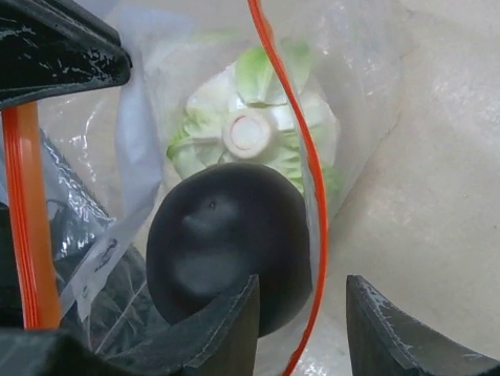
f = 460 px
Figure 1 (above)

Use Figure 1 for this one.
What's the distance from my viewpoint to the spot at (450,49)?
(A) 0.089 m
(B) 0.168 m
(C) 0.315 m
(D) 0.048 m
(C)

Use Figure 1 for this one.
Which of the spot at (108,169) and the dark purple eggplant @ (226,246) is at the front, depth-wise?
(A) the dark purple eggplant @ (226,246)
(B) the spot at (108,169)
(A)

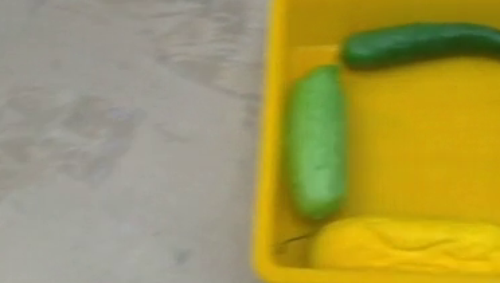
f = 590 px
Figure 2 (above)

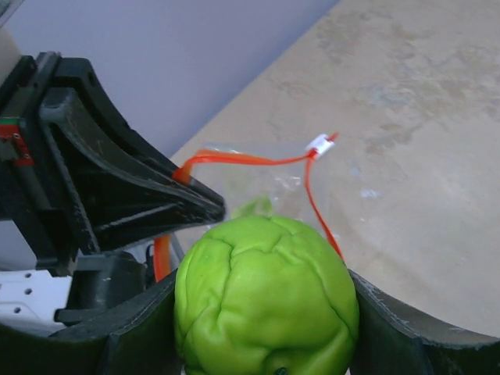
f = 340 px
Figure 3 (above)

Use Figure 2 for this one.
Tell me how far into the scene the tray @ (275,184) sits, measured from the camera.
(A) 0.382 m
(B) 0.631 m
(A)

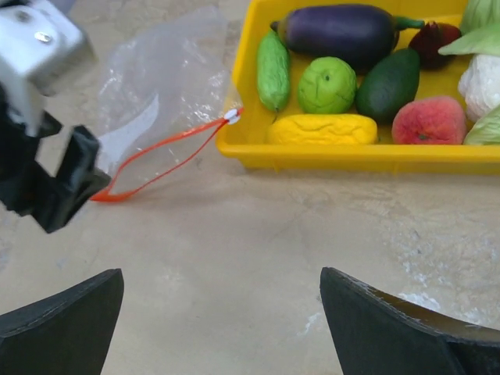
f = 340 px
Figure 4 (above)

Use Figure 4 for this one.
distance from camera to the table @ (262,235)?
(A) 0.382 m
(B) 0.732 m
(A)

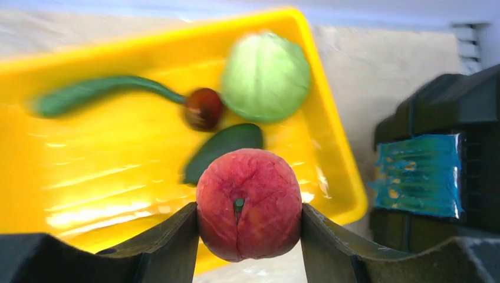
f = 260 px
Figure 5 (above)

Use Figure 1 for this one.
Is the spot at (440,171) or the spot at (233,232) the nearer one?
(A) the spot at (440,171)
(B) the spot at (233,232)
(B)

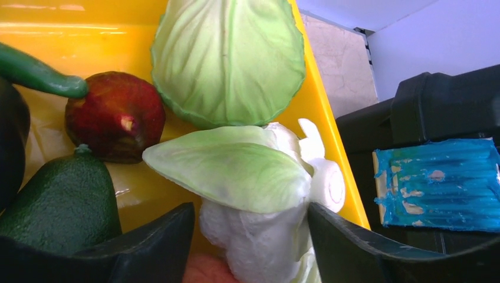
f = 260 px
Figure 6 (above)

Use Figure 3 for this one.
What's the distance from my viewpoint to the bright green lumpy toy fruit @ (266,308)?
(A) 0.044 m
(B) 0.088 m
(B)

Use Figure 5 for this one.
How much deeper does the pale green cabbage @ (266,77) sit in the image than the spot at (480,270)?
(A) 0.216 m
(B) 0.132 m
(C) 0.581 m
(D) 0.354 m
(A)

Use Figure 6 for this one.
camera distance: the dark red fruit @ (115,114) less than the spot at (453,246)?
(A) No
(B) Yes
(B)

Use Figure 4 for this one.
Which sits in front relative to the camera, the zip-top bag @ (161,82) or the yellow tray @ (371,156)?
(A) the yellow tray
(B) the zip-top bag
(A)

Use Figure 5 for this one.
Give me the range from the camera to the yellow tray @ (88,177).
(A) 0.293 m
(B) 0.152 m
(A)

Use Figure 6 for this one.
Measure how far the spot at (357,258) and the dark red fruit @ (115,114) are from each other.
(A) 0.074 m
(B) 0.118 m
(B)

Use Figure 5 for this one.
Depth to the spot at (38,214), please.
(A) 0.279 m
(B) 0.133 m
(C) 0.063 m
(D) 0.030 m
(A)

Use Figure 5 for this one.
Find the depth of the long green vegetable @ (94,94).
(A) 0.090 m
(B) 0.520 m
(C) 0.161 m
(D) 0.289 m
(D)

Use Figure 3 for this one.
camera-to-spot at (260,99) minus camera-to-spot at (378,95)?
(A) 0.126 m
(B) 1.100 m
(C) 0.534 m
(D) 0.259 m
(A)

